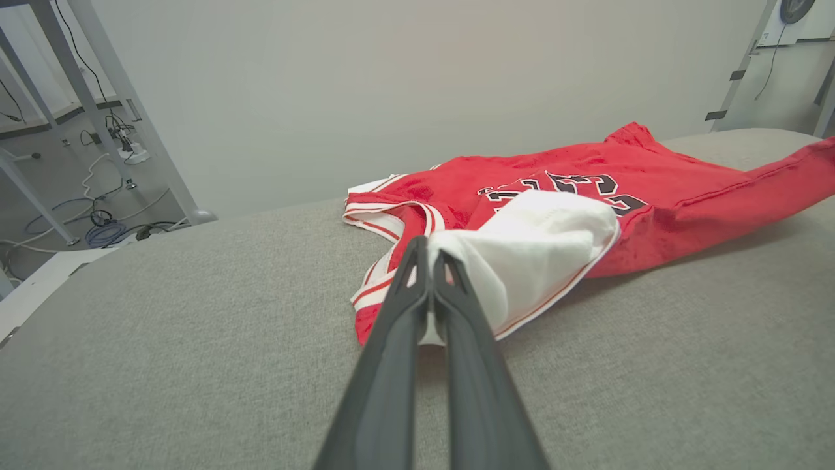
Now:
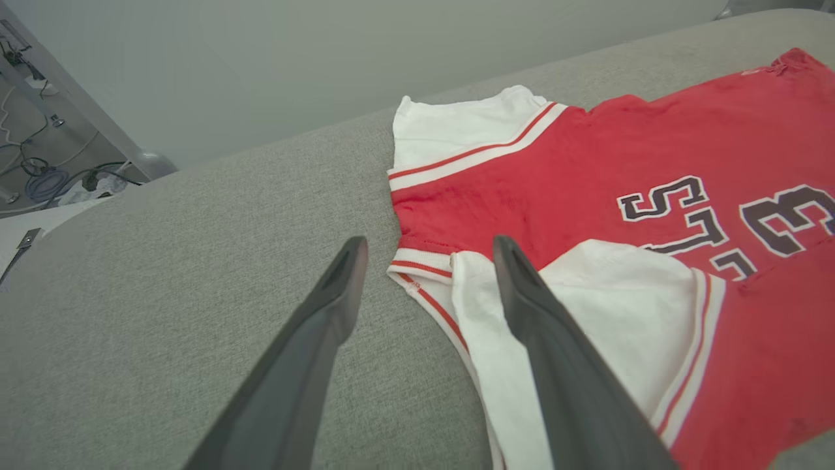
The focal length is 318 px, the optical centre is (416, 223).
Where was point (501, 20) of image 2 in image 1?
[504, 132]
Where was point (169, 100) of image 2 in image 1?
[231, 170]
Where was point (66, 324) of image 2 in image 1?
[107, 313]
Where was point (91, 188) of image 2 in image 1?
[143, 240]
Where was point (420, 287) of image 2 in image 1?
hidden
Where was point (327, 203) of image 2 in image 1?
[333, 244]
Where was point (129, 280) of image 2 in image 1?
[166, 285]
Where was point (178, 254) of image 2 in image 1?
[210, 270]
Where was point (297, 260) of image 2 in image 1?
[300, 281]
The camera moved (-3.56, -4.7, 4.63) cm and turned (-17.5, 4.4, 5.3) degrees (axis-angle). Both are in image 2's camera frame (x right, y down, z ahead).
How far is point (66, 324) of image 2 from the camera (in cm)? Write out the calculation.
Match in image 1: (107, 313)
Lens distortion: too large to triangulate
Estimated depth ~ 20.5 cm
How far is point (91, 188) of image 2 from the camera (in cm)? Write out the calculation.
Match in image 1: (143, 240)
Lens distortion: too large to triangulate
Estimated depth ~ 78.3 cm
